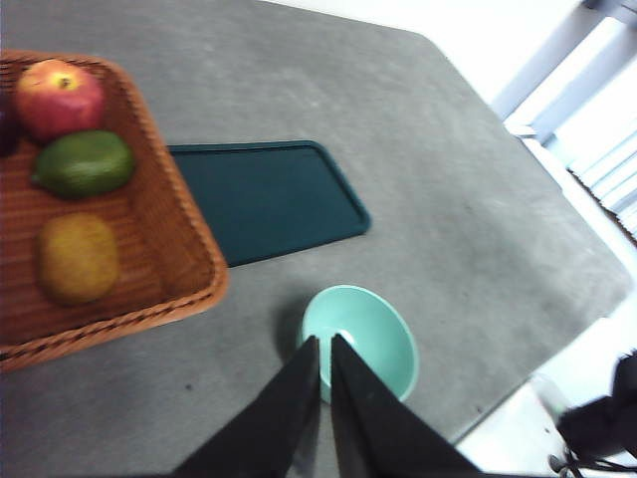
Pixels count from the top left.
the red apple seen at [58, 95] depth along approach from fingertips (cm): 30.3
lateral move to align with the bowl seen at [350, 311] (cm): right by 2.4
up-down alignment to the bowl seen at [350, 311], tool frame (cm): down by 16.1
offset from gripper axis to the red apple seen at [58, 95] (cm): left by 23.1, up by 5.1
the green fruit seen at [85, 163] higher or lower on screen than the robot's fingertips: higher
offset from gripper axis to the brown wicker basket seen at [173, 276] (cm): left by 13.5, down by 9.8
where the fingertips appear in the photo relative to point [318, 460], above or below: above
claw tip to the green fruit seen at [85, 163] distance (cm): 34.5
